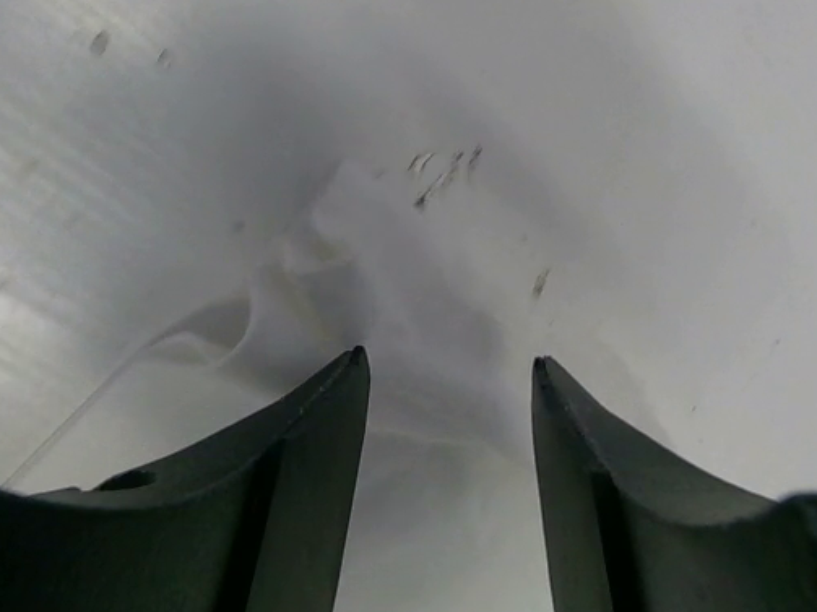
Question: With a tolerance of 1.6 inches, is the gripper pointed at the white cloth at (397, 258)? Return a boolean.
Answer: True

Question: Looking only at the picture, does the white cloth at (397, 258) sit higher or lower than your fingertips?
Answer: Higher

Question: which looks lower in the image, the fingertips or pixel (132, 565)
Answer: Pixel (132, 565)

